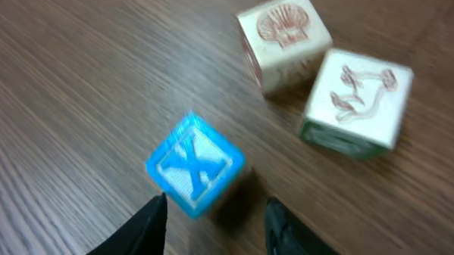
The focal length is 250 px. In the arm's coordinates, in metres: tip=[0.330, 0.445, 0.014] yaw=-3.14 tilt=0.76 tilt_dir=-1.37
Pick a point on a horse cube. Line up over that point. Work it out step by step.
Horse cube: pixel (353, 113)
Where the gripper would land: (215, 208)
Offset right in the picture ≈ 0.051 m
Offset up in the picture ≈ 0.032 m
Picture right, in the arm's axes = (cos(yaw), sin(yaw)) = (cos(-3.14), sin(-3.14)) = (-1.000, -0.002)
Picture up, in the arm's axes = (-sin(yaw), cos(yaw)) = (0.002, -1.000)
Move = offset right × picture right + offset up × picture up = 0.051 × (-1.000, -0.002) + 0.032 × (0.002, -1.000) = (-0.051, -0.032) m
Goal = tip + move = (0.330, 0.445) + (-0.051, -0.032) = (0.279, 0.413) m
Distance to move = √((-0.051)² + (-0.032)²) = 0.060 m
Lined up before the move (within 0.02 m)? 0.060 ≥ 0.02, so no
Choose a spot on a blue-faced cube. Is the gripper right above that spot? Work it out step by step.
Blue-faced cube: pixel (195, 163)
Where the gripper would land: (215, 208)
Offset right in the picture ≈ -0.006 m
Offset up in the picture ≈ 0.016 m
Picture right, in the arm's axes = (cos(yaw), sin(yaw)) = (cos(-3.14), sin(-3.14)) = (-1.000, -0.002)
Picture up, in the arm's axes = (-sin(yaw), cos(yaw)) = (0.002, -1.000)
Move = offset right × picture right + offset up × picture up = -0.006 × (-1.000, -0.002) + 0.016 × (0.002, -1.000) = (0.006, -0.016) m
Goal = tip + move = (0.330, 0.445) + (0.006, -0.016) = (0.336, 0.429) m
Distance to move = √(0.006² + (-0.016)²) = 0.017 m
Lined up (within 0.02 m)? 0.017 < 0.02, so yes
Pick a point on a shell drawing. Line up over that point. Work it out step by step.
Shell drawing: pixel (283, 23)
Where the gripper would land: (215, 208)
Offset right in the picture ≈ 0.030 m
Offset up in the picture ≈ 0.073 m
Picture right, in the arm's axes = (cos(yaw), sin(yaw)) = (cos(-3.14), sin(-3.14)) = (-1.000, -0.002)
Picture up, in the arm's axes = (-sin(yaw), cos(yaw)) = (0.002, -1.000)
Move = offset right × picture right + offset up × picture up = 0.030 × (-1.000, -0.002) + 0.073 × (0.002, -1.000) = (-0.030, -0.073) m
Goal = tip + move = (0.330, 0.445) + (-0.030, -0.073) = (0.300, 0.372) m
Distance to move = √((-0.030)² + (-0.073)²) = 0.079 m
Lined up before the move (within 0.02 m)? 0.079 ≥ 0.02, so no
